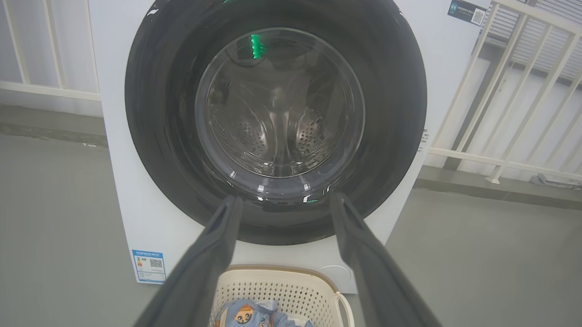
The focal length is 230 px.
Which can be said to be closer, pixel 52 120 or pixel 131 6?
pixel 131 6

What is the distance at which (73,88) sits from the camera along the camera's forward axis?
1158 mm

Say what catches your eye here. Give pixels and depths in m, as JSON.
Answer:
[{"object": "door", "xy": [390, 111], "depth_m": 0.385}, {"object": "basket", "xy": [292, 285], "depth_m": 0.539}]

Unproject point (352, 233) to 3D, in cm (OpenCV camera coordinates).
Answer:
(2.1, 2.4, 7.8)

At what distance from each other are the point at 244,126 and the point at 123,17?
239 millimetres

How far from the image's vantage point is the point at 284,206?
46.1cm

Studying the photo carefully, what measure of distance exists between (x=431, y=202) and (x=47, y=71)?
2116 mm

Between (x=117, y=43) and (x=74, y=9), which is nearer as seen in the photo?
(x=117, y=43)

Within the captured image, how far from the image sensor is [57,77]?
44.03 inches

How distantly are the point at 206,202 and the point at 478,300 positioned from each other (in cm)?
89.1

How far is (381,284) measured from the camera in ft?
0.20

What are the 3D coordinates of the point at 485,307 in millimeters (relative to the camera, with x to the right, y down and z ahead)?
(613, 454, 672)

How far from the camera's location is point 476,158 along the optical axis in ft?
4.77

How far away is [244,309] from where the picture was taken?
1.519 ft

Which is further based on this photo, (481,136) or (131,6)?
(481,136)

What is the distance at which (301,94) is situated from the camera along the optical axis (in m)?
0.43

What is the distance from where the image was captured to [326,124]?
0.46 m

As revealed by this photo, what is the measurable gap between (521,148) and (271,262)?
5.842 feet
